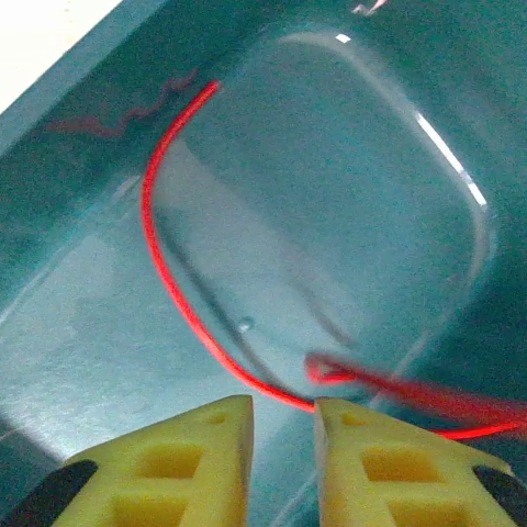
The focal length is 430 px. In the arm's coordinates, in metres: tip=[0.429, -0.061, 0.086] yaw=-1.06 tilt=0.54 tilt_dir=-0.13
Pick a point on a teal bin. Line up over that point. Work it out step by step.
Teal bin: at (401, 172)
Spot straight below the gripper: (221, 348)
Offset right in the image ~ 0.072 m
Offset up in the image ~ 0.066 m
Image right, in the arm's axes = (cos(yaw), sin(yaw)) = (cos(-1.06), sin(-1.06)) = (0.489, -0.872)
Image up, in the arm's axes = (-sin(yaw), cos(yaw)) = (0.872, 0.489)
Move = offset right * image right + offset up * image up = 0.072 * (0.489, -0.872) + 0.066 * (0.872, 0.489) = (0.093, -0.031) m
New position = tip + move = (0.429, -0.061) + (0.093, -0.031) = (0.522, -0.092) m
Distance to move = sqrt(0.093**2 + (-0.031)**2) = 0.098 m
Lined up to begin with (within 0.02 m)? 0.098 >= 0.02, so no
